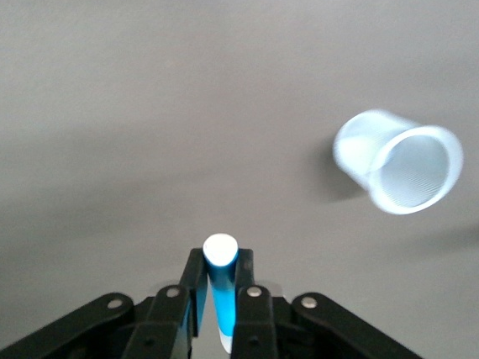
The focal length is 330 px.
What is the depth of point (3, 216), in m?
0.370
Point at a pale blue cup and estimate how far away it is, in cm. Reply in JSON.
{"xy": [400, 171], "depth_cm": 38.4}
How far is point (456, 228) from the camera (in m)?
0.466
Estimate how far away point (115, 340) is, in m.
0.107
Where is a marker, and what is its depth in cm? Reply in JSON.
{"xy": [221, 260], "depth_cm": 13.8}
